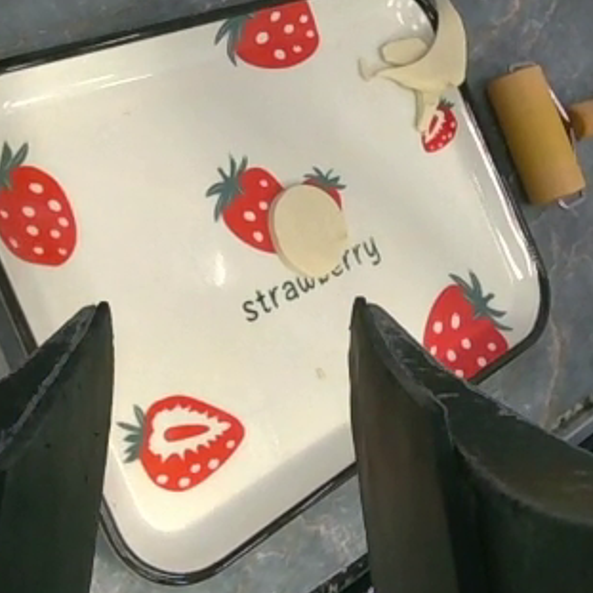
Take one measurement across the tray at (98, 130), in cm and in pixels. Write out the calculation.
Real size ≈ 26.5 cm
Edges: (160, 26), (350, 463)
Apparent size = √((350 − 160)² + (463 − 26)²) = 477 px
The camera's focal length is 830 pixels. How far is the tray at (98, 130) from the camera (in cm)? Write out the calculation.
Distance from the camera = focal length × real size / apparent size = 830 × 26.5 / 477 = 46.1 cm
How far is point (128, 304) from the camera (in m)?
0.415
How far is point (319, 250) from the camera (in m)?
0.484
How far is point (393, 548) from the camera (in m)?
0.102
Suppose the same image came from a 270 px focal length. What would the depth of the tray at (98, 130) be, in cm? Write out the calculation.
Distance from the camera = focal length × real size / apparent size = 270 × 26.5 / 477 = 15.0 cm
